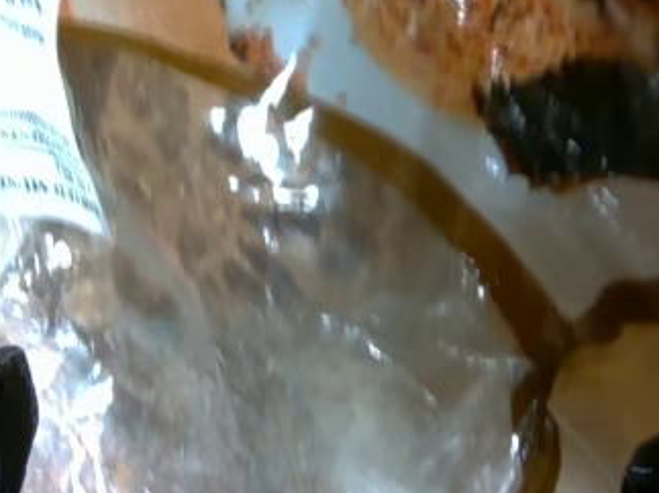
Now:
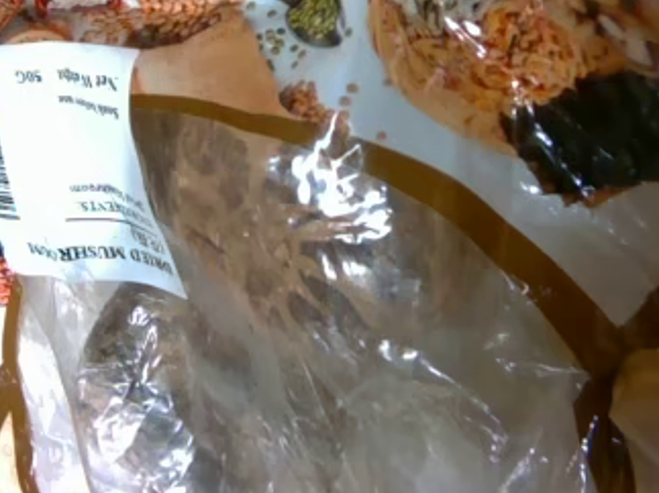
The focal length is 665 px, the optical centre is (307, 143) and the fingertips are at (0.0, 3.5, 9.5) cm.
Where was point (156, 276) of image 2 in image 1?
[80, 213]
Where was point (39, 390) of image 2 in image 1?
out of view
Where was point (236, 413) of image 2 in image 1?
[159, 360]
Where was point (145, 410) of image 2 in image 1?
[64, 348]
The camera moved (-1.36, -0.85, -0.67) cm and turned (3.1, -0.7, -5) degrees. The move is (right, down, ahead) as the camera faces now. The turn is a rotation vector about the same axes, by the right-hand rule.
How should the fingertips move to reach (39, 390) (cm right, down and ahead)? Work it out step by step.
Same point in image 1: out of view, so can't triangulate
Estimated depth ≈ 11.1 cm
Right of the camera = (x - centre x) × depth / focal length = (39 - 307) × 11.1 / 665 = -4.5 cm
Down from the camera = (y - centre y) × depth / focal length = (390 - 143) × 11.1 / 665 = 4.1 cm
Offset = (right, down, depth) - fingertips = (-4.5, 4.1, 11.1) - (0.0, 3.5, 9.5) = (-4.5, 0.6, 1.6) cm
Is that point where the fingertips would close? maybe
